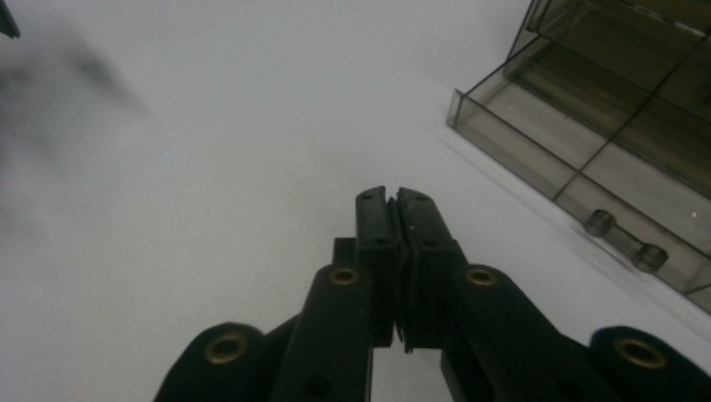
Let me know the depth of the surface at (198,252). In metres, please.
~0.193m.
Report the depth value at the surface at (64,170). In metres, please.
~0.221m.
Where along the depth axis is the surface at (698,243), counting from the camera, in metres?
~0.191m.
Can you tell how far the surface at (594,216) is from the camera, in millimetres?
~185mm.
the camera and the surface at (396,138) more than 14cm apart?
Yes.
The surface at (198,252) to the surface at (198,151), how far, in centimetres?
~6.9cm.
